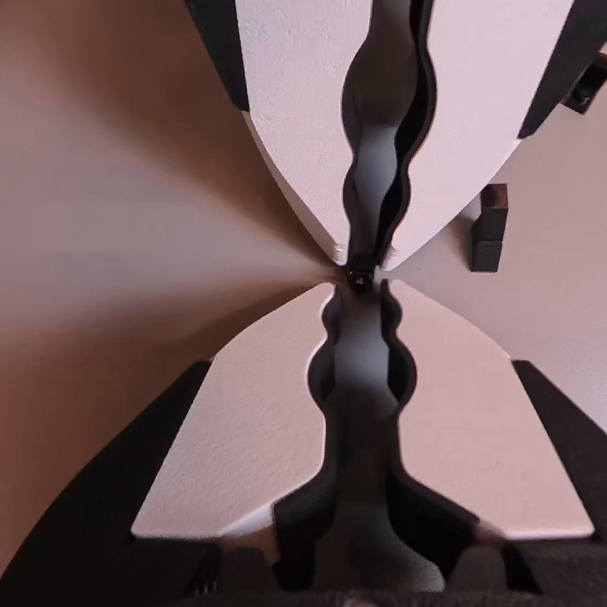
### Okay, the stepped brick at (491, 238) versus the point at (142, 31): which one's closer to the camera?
The stepped brick at (491, 238).

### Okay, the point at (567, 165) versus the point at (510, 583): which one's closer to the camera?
The point at (510, 583).

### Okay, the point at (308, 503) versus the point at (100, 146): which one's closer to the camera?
The point at (308, 503).

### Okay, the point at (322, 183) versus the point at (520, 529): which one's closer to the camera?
The point at (520, 529).

